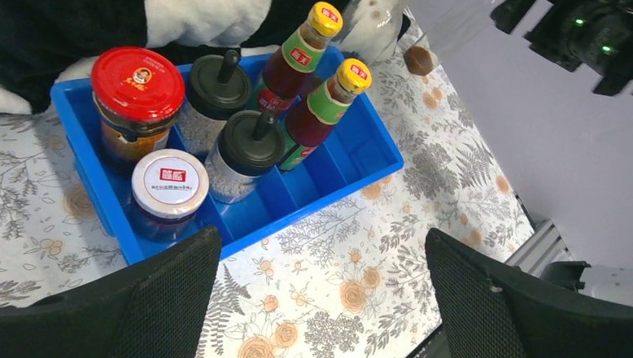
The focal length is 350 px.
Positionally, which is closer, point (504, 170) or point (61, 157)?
point (61, 157)

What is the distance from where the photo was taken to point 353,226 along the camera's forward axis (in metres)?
0.502

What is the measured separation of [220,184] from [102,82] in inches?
5.87

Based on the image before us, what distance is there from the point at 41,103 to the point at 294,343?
36.0 cm

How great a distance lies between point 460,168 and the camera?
680 mm

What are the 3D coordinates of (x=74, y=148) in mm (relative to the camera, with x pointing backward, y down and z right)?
(-292, -25, -198)

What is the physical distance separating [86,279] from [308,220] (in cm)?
25.2

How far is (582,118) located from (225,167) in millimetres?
711

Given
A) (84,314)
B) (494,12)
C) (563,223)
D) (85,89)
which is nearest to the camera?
(84,314)

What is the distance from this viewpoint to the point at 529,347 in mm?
70

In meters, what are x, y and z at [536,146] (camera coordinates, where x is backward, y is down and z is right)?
(-0.752, -0.073, 0.487)

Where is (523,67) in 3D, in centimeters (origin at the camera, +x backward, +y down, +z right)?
(-72.7, -23.8, 44.0)

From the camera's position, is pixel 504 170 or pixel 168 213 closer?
pixel 168 213

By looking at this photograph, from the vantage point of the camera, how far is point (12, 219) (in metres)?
0.323

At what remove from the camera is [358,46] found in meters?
0.581

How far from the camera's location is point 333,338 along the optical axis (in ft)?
1.393

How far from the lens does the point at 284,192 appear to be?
1.317 feet

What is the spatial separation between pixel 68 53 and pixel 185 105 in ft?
0.366

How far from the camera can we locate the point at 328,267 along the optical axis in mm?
458

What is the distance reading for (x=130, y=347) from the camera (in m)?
0.080

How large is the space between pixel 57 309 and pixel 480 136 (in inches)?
32.18

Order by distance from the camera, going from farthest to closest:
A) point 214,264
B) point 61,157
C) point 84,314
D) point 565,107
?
1. point 565,107
2. point 61,157
3. point 214,264
4. point 84,314

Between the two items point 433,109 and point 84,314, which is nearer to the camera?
point 84,314
